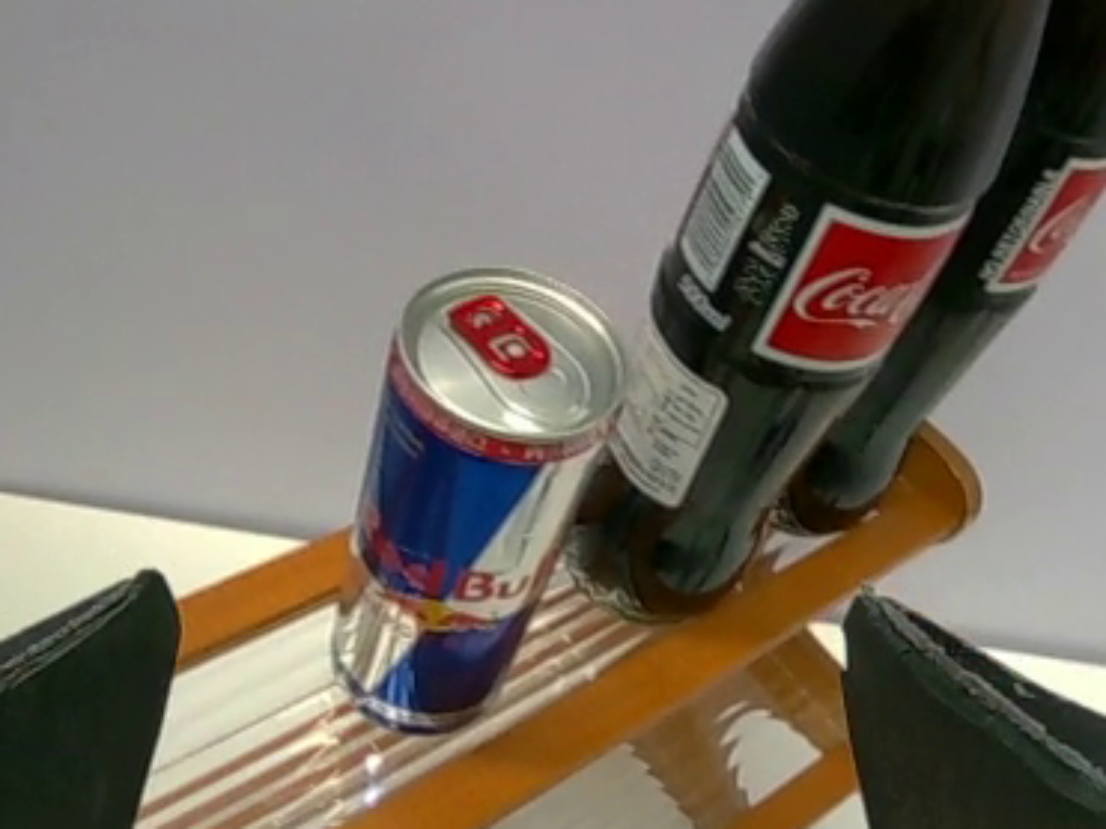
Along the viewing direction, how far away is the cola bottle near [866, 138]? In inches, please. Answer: 9.7 inches.
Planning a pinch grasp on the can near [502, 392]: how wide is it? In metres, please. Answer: 0.047 metres.
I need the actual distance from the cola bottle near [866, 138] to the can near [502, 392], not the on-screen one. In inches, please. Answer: 3.7 inches.
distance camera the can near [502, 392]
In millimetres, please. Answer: 246 millimetres.
